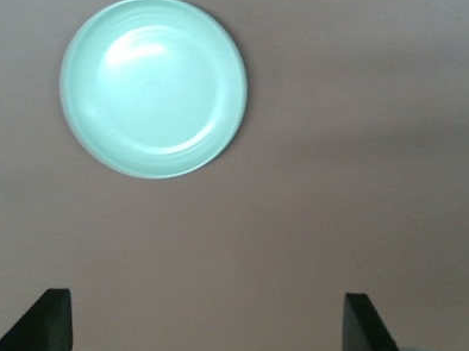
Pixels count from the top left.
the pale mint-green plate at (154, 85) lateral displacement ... left by 3.4 in
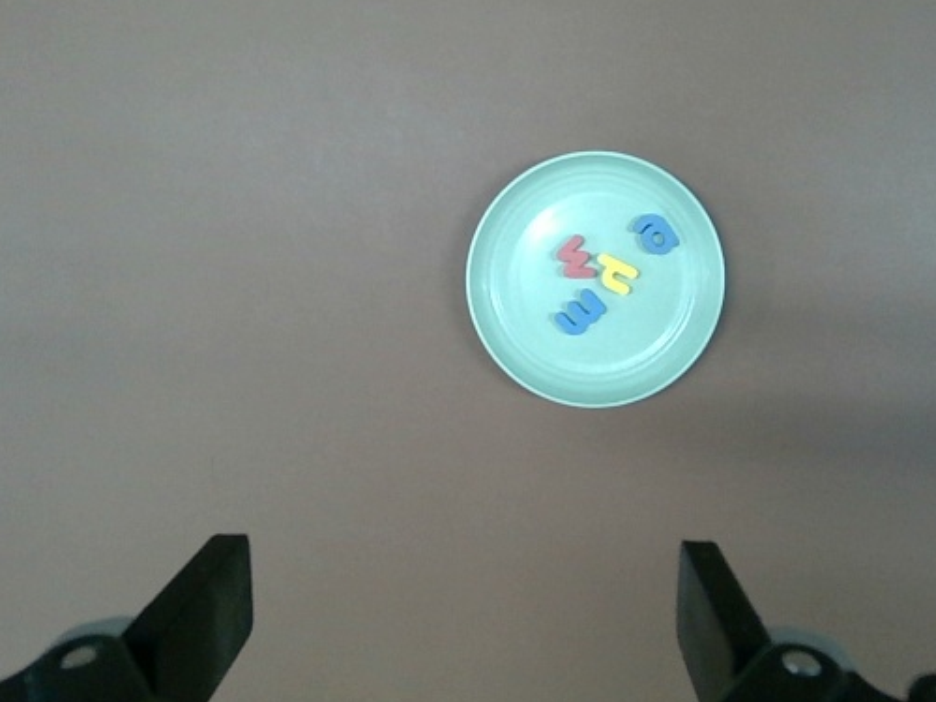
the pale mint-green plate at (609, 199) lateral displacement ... right by 3.4 in
